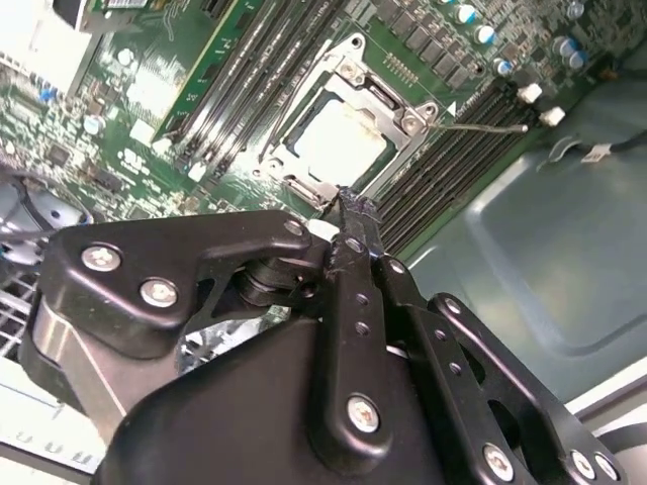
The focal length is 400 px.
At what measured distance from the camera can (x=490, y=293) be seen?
0.673 ft

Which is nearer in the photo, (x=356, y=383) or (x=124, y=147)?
(x=356, y=383)

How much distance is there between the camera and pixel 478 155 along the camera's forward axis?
240 millimetres

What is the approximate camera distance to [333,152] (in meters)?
0.23

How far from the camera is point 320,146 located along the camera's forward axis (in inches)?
9.12

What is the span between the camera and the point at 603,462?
8.2 centimetres

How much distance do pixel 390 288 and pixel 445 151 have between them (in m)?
0.15

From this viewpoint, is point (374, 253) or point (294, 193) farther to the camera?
point (294, 193)

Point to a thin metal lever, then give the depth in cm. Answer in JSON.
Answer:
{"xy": [484, 126], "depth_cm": 23.1}

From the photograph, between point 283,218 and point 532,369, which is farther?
point 532,369

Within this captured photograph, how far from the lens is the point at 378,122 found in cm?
22.5

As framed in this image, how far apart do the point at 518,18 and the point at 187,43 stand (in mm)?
173

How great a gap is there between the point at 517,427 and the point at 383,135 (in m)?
0.17

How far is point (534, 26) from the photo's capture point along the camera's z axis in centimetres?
20.6

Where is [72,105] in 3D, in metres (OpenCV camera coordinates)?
(-0.143, -0.078, 0.228)

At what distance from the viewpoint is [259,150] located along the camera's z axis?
0.24m

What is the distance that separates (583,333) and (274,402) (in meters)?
0.14

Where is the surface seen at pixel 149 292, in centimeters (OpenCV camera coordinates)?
(-2.9, 0.9, 6.8)
